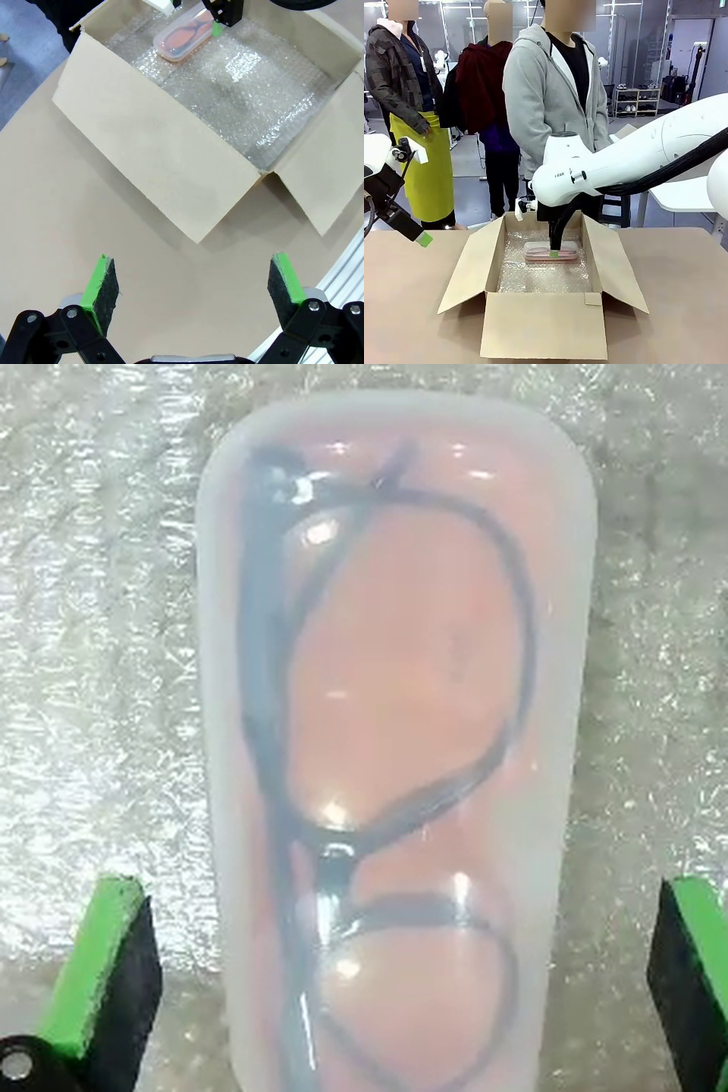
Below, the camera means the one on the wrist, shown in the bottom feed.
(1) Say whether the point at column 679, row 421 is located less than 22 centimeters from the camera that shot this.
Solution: yes
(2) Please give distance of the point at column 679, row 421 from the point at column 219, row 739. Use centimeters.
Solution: About 9.7 centimeters.
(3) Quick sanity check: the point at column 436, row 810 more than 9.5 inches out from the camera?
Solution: no
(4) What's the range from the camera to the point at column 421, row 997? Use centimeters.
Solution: Approximately 16.8 centimeters.
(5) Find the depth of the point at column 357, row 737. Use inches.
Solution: I'd say 5.8 inches.
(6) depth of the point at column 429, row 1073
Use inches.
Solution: That's 6.9 inches.
